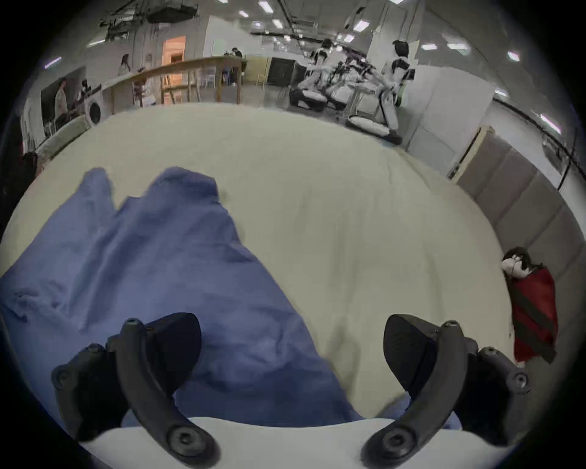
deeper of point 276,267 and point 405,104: point 405,104
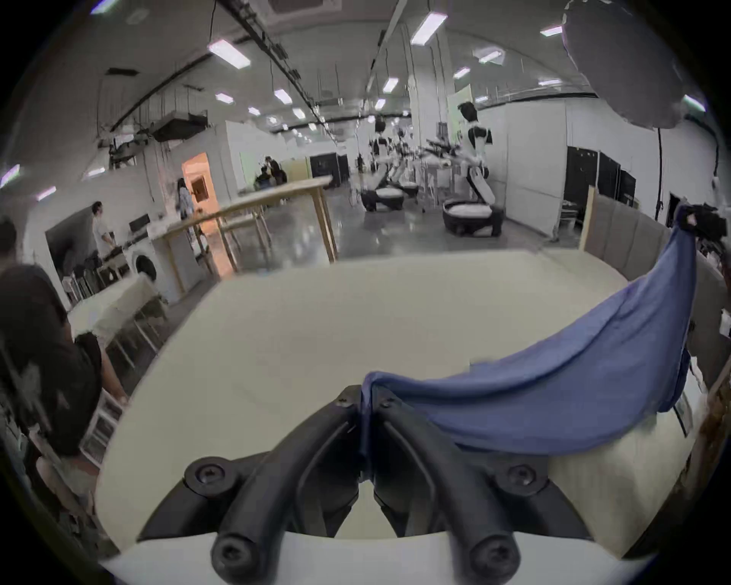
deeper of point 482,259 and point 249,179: point 249,179
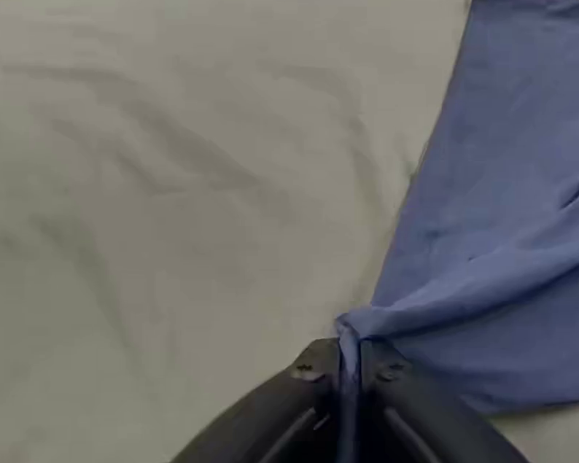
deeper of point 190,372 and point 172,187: point 172,187
